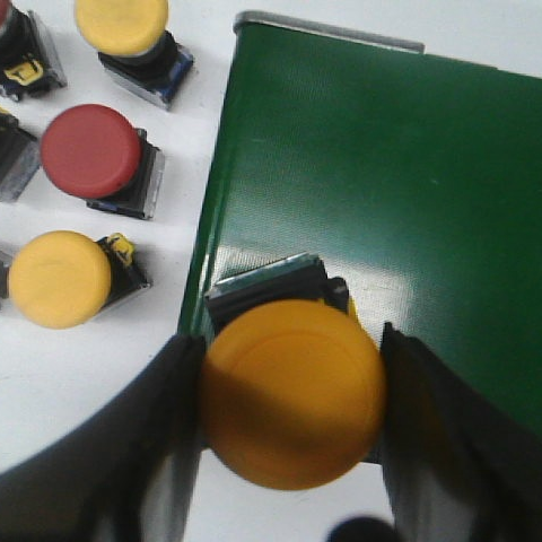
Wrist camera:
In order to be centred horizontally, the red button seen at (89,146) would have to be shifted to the right.
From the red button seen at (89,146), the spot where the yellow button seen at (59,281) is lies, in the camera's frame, 1.0 centimeters to the left, 5.3 centimeters down and 0.4 centimeters back.
